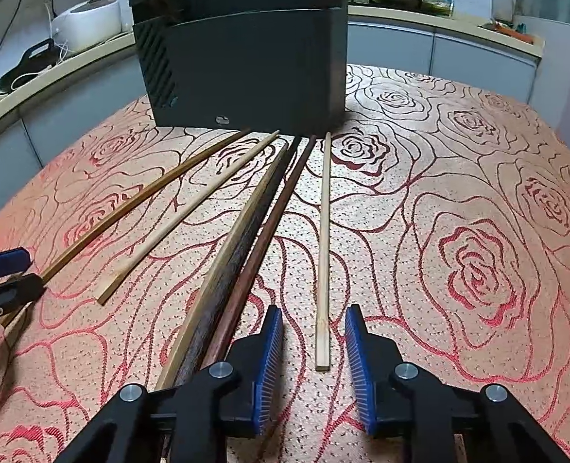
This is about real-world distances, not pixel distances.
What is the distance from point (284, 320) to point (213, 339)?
0.110 feet

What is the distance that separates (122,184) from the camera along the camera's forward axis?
9.00 inches

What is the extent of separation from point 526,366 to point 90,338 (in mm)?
219

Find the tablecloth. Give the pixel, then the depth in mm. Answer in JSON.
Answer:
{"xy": [486, 214], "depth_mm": 170}

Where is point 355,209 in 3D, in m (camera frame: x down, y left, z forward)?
(-0.014, -0.043, 0.181)

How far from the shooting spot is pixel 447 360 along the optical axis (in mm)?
107

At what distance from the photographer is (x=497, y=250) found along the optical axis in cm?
14.7

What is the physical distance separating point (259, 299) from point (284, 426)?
6.1 cm

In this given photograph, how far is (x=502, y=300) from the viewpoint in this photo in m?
0.124

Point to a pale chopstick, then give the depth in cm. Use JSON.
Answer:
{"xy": [324, 253], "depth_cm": 15.7}

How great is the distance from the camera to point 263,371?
0.252 ft

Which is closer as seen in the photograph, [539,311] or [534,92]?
[539,311]

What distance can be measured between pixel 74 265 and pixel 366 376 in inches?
7.51

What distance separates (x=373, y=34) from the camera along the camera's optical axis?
0.835 metres

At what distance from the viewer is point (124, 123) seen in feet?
1.130

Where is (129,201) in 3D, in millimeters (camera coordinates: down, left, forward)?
(-24, 119, 207)

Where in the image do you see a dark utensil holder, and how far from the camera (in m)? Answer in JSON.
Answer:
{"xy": [243, 64], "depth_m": 0.225}

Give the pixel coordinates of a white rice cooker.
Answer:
(87, 23)

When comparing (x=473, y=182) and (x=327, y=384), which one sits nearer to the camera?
(x=327, y=384)

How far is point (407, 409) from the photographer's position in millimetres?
59

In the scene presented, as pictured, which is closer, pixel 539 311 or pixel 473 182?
pixel 539 311
